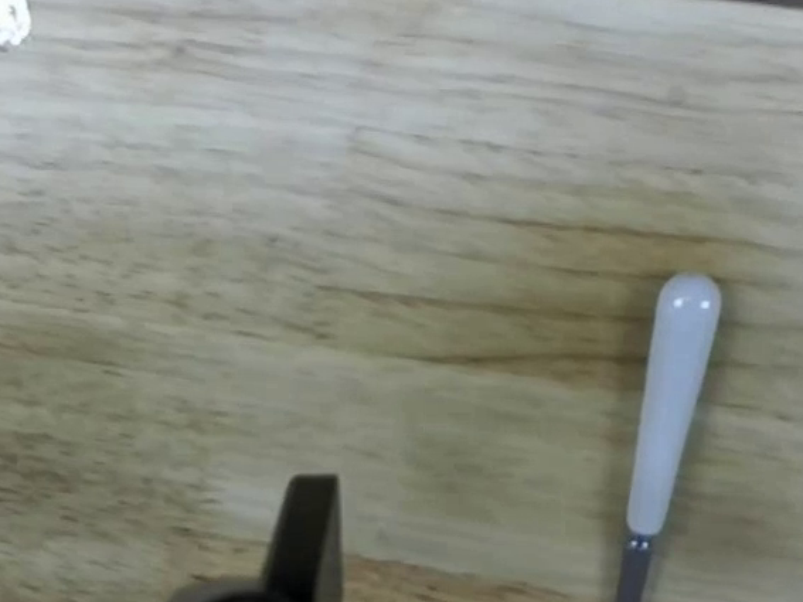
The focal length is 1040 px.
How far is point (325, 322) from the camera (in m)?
0.247
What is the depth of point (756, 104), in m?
0.228
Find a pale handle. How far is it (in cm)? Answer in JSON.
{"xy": [686, 322], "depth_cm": 23.0}
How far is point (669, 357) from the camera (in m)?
0.232
